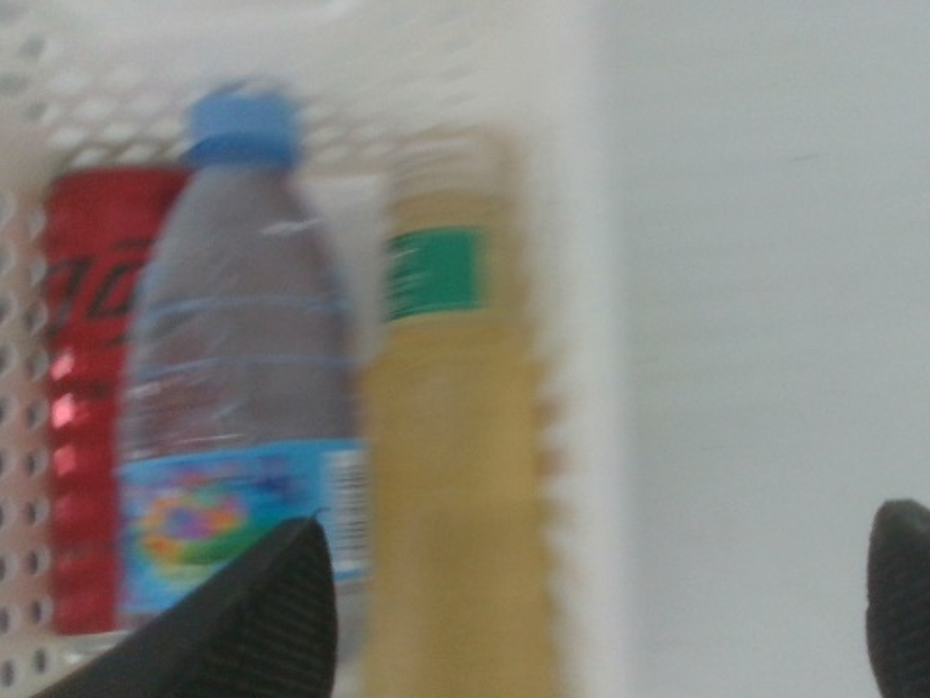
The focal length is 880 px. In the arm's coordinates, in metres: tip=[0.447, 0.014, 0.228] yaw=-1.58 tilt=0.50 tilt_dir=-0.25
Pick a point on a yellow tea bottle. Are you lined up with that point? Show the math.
Yellow tea bottle: pixel (458, 446)
Spot straight below the gripper: (528, 514)
Gap right in the picture ≈ -0.020 m
Gap up in the picture ≈ 0.020 m
Picture right, in the arm's axes = (cos(yaw), sin(yaw)) = (cos(-1.58), sin(-1.58)) = (-0.009, -1.000)
Picture up, in the arm's axes = (-sin(yaw), cos(yaw)) = (1.000, -0.009)
Move = gap right × picture right + gap up × picture up = -0.020 × (-0.009, -1.000) + 0.020 × (1.000, -0.009) = (0.020, 0.020) m
New position = tip + move = (0.447, 0.014) + (0.020, 0.020) = (0.467, 0.034) m
Distance to move = √(0.020² + 0.020²) = 0.028 m
Lined up (within 0.02 m)? 0.028 ≥ 0.02, so no
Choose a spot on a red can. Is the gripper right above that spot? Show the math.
Red can: pixel (88, 390)
Spot straight below the gripper: (528, 514)
Gap right in the picture ≈ -0.138 m
Gap up in the picture ≈ 0.042 m
Picture right, in the arm's axes = (cos(yaw), sin(yaw)) = (cos(-1.58), sin(-1.58)) = (-0.009, -1.000)
Picture up, in the arm's axes = (-sin(yaw), cos(yaw)) = (1.000, -0.009)
Move = gap right × picture right + gap up × picture up = -0.138 × (-0.009, -1.000) + 0.042 × (1.000, -0.009) = (0.043, 0.138) m
New position = tip + move = (0.447, 0.014) + (0.043, 0.138) = (0.490, 0.152) m
Distance to move = √(0.043² + 0.138²) = 0.145 m
Lined up (within 0.02 m)? 0.145 ≥ 0.02, so no
